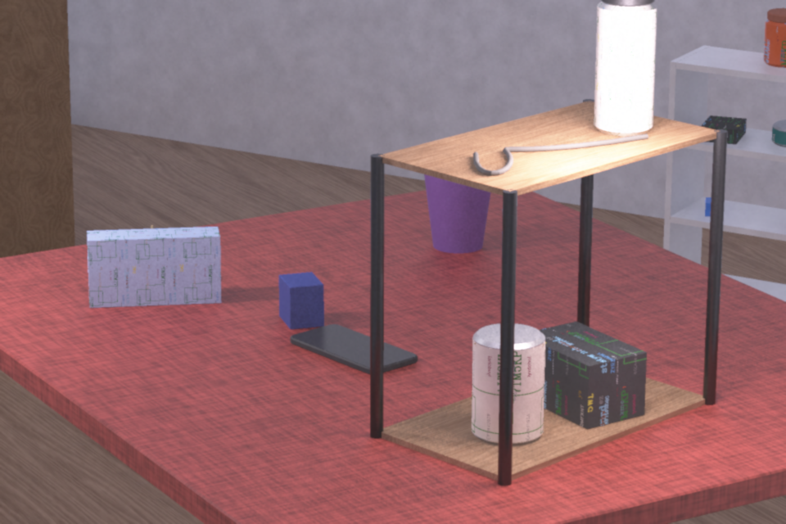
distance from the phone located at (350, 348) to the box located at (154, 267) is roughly one foot
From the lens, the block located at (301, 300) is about ten feet away.
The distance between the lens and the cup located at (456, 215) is eleven feet.
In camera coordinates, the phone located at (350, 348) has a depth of ten feet.
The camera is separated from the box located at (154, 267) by ten feet.
